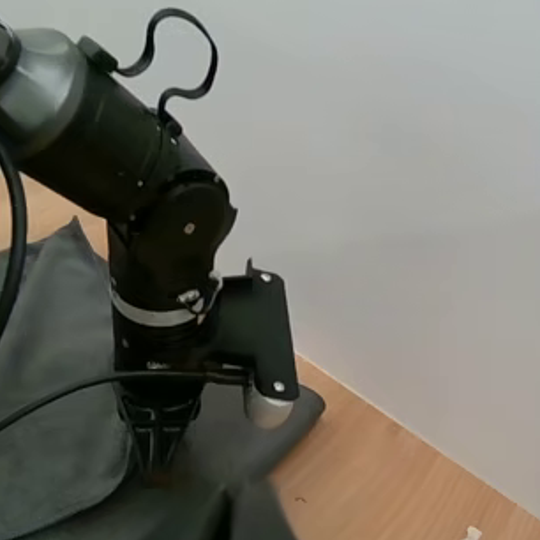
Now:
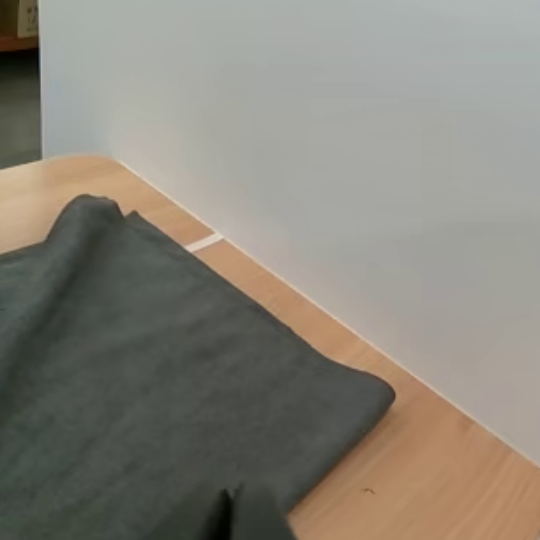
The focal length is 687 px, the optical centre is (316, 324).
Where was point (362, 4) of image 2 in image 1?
[283, 27]
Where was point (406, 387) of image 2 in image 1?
[336, 396]
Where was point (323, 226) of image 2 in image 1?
[252, 242]
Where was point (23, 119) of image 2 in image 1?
out of view
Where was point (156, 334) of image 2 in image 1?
[86, 352]
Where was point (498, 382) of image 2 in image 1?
[424, 388]
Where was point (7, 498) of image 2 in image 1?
out of view
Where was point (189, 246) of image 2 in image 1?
hidden
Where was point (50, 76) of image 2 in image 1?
out of view
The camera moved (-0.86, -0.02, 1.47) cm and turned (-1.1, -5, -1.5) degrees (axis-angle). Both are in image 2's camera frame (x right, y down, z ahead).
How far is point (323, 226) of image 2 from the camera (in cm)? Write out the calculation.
Same point in image 1: (252, 242)
Lens distortion: small
Without the rotation = (252, 242) rotated by (1.1, 5, 1.5) degrees = (314, 228)
Disparity in x = 314 − 323 = -9 px, too small to triangulate
Depth by eye ≈ 66.8 cm
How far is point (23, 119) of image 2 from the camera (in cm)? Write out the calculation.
Same point in image 1: out of view, so can't triangulate
Depth by eye ≈ 222.5 cm
